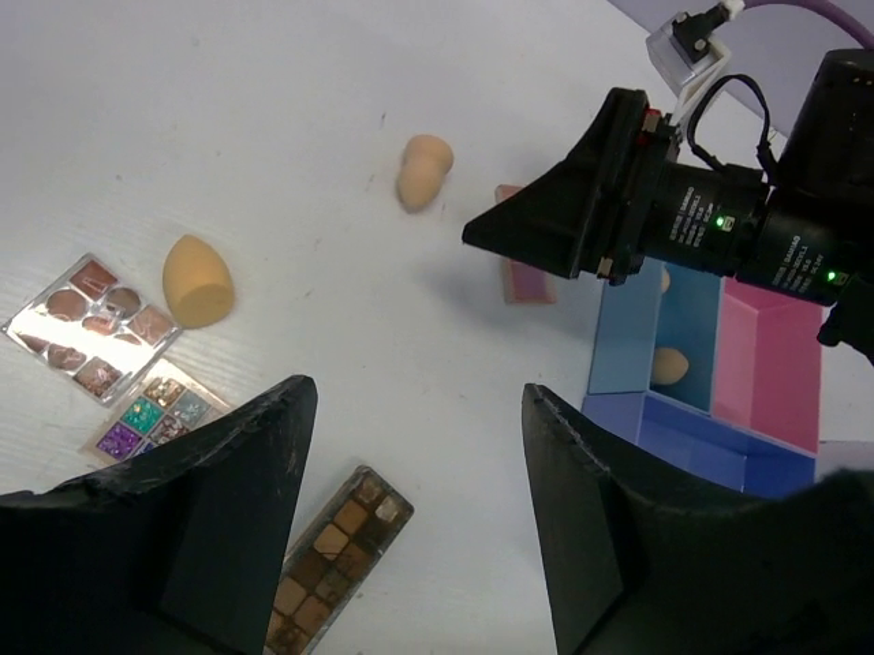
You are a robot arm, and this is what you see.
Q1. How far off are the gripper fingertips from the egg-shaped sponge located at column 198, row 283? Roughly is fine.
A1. 0.22 metres

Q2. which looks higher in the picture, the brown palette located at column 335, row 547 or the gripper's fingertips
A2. the gripper's fingertips

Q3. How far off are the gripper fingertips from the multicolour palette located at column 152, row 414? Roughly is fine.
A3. 0.25 metres

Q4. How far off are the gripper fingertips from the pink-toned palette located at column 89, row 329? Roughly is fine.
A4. 0.27 metres

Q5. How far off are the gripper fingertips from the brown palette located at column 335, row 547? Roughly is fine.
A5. 0.26 metres

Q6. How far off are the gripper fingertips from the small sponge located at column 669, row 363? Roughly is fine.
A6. 0.37 metres

